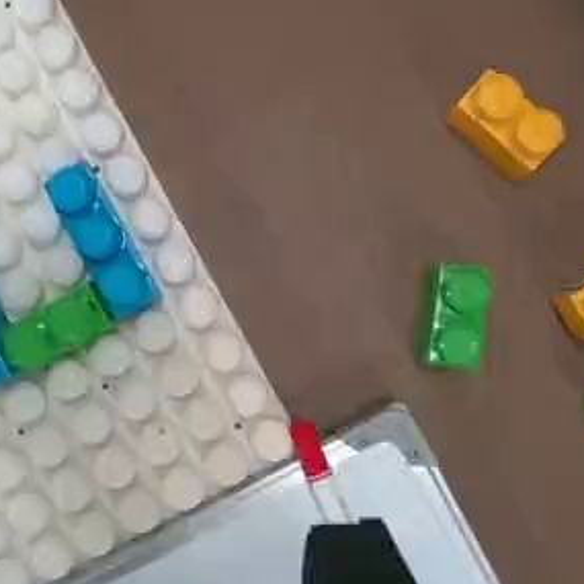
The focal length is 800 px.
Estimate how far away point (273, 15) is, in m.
0.53
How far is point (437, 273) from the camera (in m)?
0.49
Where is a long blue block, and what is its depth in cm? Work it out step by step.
Pixel: (91, 218)
Endpoints: (63, 168), (141, 312)
Apparent size = sqrt((141 - 63)^2 + (312 - 168)^2) = 164 px
Real size: about 9.5 cm
Depth = focal length * real size / apparent size = 800 * 9.5 / 164 = 46.3 cm
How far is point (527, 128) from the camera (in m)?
0.47
